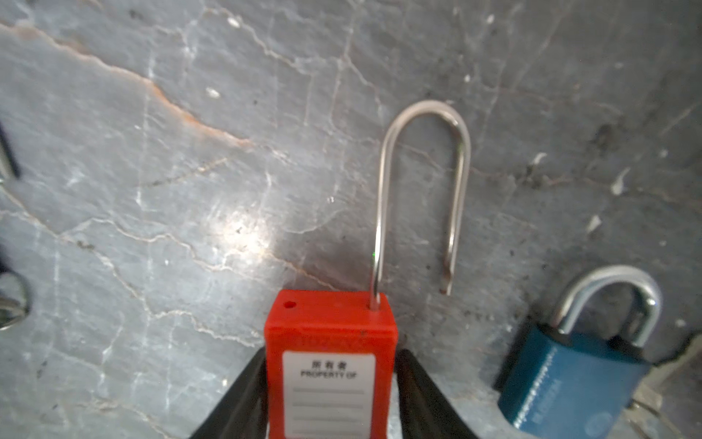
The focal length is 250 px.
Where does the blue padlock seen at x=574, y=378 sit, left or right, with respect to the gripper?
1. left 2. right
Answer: 2
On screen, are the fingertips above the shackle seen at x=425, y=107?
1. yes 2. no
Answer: 2
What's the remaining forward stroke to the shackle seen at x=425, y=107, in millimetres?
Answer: 19 millimetres
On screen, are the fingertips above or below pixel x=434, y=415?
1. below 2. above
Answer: 2
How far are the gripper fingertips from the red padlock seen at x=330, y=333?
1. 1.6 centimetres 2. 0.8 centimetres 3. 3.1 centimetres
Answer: 3
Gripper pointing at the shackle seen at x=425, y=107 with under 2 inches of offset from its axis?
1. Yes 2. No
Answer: 2
